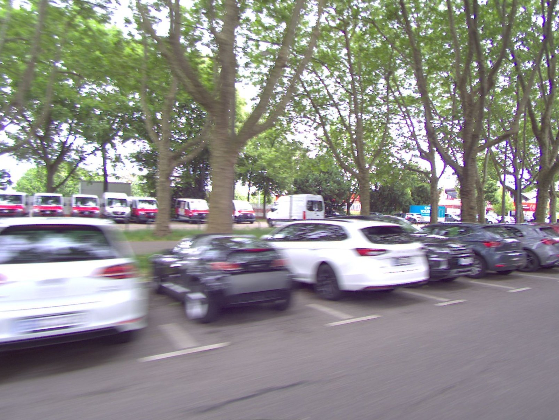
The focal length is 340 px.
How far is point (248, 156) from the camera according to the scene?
4216 centimetres

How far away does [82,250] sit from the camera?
3.29m

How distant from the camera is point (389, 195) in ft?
175

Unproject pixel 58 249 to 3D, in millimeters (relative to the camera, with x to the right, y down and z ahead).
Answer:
(-2107, 360, 3178)

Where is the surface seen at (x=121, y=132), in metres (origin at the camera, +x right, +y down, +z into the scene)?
(-14.52, -6.81, 30.93)

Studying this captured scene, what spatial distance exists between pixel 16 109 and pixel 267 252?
523 inches

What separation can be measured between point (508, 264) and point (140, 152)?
3684 centimetres

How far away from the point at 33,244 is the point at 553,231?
1296cm

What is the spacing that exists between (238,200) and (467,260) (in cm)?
2927

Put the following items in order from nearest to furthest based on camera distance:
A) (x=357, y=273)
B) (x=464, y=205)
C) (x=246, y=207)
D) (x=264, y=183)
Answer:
1. (x=357, y=273)
2. (x=464, y=205)
3. (x=246, y=207)
4. (x=264, y=183)

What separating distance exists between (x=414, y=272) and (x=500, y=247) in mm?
4399

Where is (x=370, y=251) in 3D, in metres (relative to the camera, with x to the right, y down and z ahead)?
(1.51, 0.66, 5.81)

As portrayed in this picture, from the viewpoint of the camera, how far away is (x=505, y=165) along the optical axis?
131ft

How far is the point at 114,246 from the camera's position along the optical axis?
3.57 metres

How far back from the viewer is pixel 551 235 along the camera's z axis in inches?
411

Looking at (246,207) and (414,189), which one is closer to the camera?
(246,207)

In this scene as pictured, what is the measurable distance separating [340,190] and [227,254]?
142ft

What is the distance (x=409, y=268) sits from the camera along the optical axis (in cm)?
613

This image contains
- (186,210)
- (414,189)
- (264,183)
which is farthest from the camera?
(414,189)

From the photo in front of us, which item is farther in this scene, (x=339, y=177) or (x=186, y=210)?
(x=339, y=177)

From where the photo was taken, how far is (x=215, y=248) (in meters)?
5.52

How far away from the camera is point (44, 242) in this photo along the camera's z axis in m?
3.09

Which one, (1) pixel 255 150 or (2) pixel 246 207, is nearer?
(2) pixel 246 207
